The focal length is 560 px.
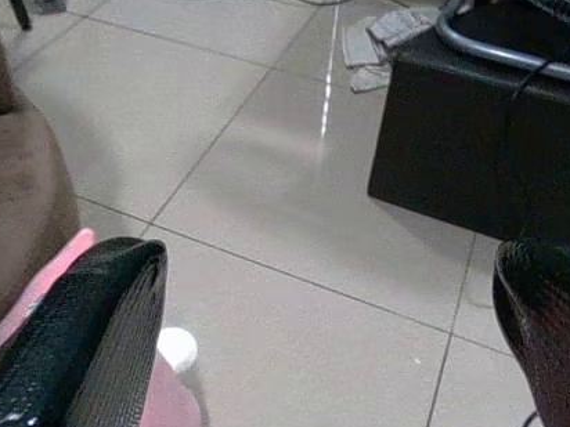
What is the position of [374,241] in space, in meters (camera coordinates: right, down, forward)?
(0.157, 0.049, 1.003)

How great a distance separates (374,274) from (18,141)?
581mm

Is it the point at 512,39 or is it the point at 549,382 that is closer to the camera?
the point at 549,382

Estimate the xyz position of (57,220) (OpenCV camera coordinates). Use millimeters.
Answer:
(-259, 8, 639)

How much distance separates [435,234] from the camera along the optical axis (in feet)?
3.332

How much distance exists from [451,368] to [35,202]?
62.5 centimetres

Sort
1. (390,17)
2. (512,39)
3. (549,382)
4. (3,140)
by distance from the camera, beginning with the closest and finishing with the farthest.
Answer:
(549,382)
(3,140)
(512,39)
(390,17)

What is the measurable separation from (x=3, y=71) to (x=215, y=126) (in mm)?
578

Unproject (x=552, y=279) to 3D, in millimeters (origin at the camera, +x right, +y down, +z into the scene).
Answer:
(39, 10, 82)

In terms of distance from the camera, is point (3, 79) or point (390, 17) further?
point (390, 17)

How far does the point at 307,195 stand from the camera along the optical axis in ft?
3.522

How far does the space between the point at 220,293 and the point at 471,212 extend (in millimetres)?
457

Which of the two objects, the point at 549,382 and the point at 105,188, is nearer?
the point at 549,382

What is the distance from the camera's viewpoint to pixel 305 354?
2.826 feet

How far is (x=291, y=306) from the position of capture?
0.914 m

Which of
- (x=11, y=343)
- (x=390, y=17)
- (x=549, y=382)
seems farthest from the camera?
(x=390, y=17)

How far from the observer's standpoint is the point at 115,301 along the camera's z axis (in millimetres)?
72

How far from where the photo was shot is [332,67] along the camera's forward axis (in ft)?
4.409

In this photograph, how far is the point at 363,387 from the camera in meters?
0.830

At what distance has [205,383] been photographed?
829 millimetres

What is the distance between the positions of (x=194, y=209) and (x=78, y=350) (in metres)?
0.992

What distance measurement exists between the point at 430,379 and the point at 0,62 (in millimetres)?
712

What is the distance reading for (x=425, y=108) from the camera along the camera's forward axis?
882 millimetres
